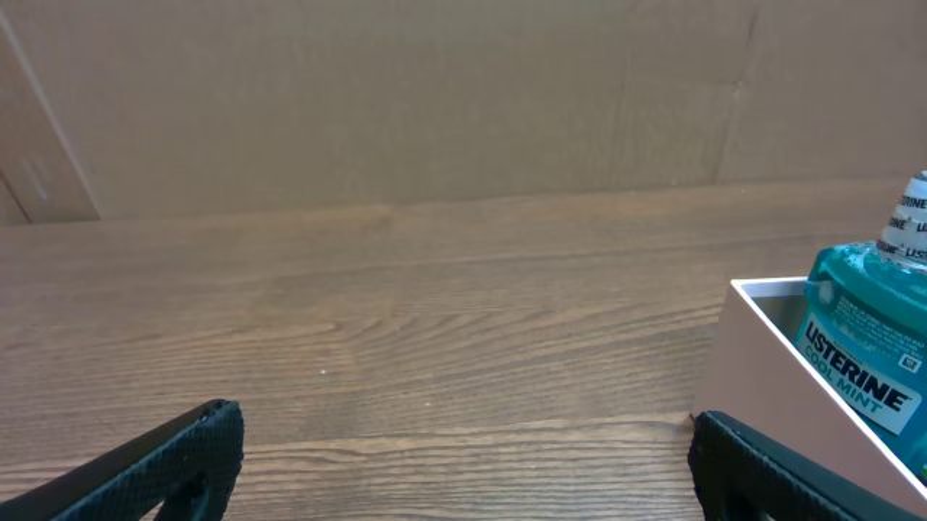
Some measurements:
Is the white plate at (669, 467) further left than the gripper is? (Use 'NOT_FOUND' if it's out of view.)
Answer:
NOT_FOUND
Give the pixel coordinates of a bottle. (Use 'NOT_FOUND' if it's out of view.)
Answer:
(869, 340)
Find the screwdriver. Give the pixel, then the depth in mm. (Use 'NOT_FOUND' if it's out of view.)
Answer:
NOT_FOUND
